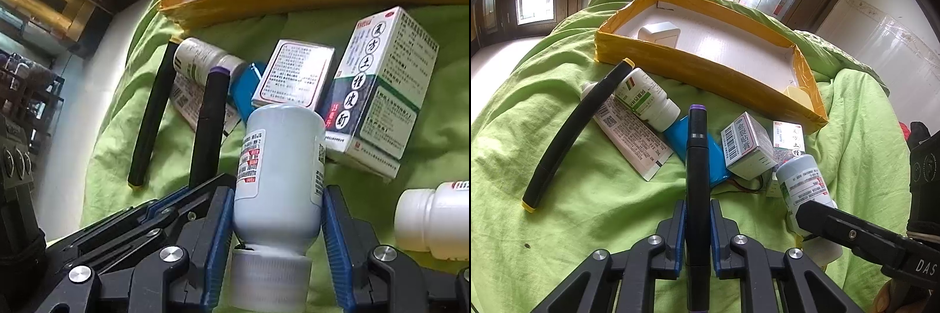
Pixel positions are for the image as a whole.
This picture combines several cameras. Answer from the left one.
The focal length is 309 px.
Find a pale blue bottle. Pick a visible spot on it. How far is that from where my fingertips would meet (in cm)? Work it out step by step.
Where the fingertips would meet: at (276, 204), depth ~ 12.9 cm
Pale blue bottle: at (279, 175), depth ~ 10.2 cm
Forward = object depth - fingertip depth = 10.2 - 12.9 = -2.7 cm
Right of the fingertips ~ 0.1 cm
Down from the fingertips ~ -1.8 cm
Total distance = sqrt(forward**2 + right**2 + down**2) = sqrt((-2.7)**2 + 0.1**2 + (-1.8)**2) = 3.2 cm
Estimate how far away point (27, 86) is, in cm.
238.1
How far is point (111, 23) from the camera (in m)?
2.39
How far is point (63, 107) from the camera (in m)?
2.51
